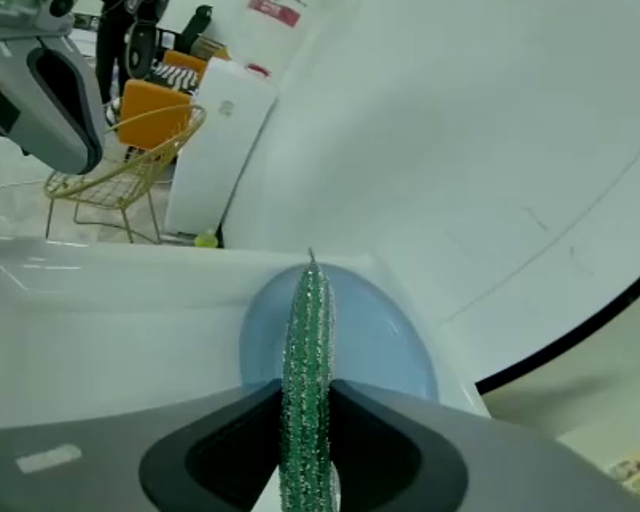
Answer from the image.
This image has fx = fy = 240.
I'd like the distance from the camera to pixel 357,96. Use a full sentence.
Looking through the camera, pixel 357,96 is about 51.0 centimeters away.
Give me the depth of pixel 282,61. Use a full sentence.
The scene depth at pixel 282,61 is 77.7 centimeters.
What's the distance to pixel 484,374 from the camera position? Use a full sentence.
The range from the camera to pixel 484,374 is 26.2 centimeters.
